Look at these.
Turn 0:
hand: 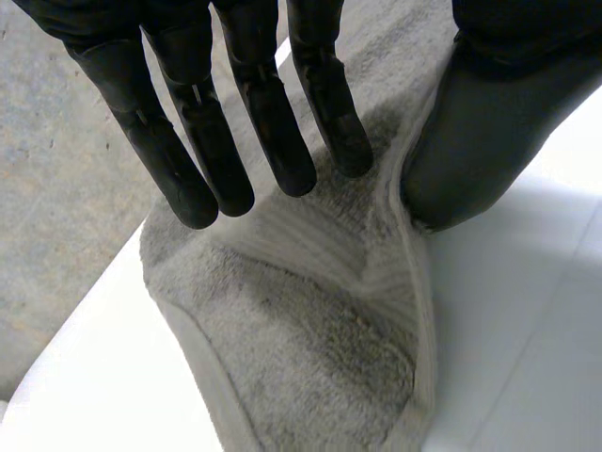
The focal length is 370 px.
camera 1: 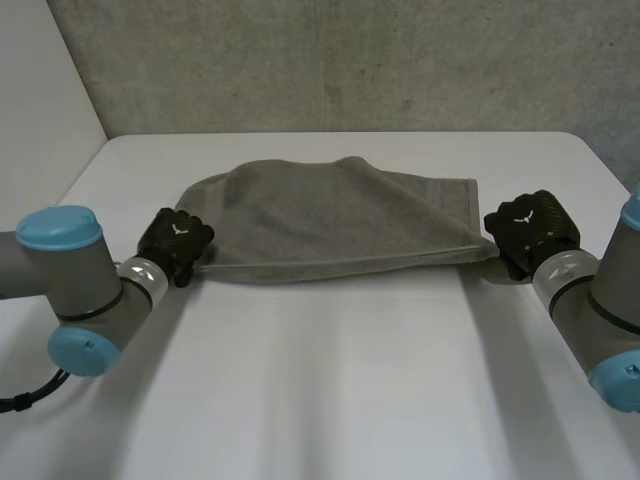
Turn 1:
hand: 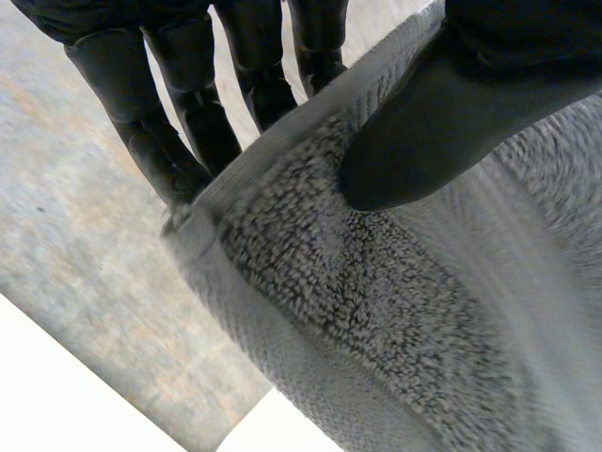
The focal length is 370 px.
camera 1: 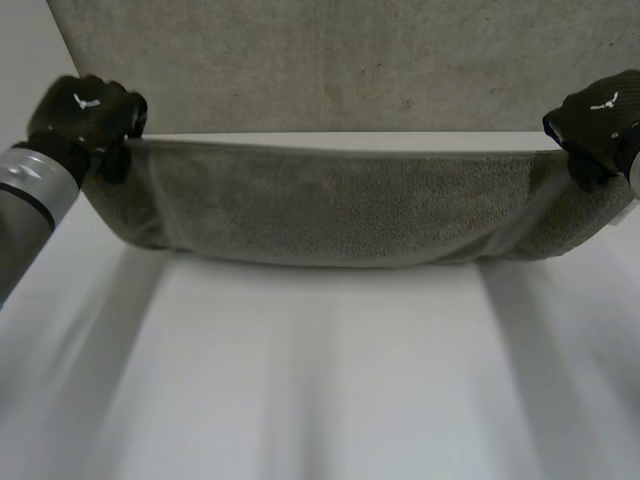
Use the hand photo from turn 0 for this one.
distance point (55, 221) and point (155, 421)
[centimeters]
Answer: 35.1
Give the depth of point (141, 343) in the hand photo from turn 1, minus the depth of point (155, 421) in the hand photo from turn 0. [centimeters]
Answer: 31.6
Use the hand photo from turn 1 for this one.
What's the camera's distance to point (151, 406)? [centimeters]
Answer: 60.3
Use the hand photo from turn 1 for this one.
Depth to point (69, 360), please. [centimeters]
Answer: 56.4
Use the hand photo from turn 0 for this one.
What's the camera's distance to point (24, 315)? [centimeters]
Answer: 49.9
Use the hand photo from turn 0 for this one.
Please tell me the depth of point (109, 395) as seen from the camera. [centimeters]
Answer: 34.0
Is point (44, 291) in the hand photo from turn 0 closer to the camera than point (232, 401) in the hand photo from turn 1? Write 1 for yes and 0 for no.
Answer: 1
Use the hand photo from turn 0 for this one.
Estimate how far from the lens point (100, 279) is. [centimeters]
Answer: 52.8
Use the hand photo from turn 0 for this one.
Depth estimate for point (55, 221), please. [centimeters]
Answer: 49.9
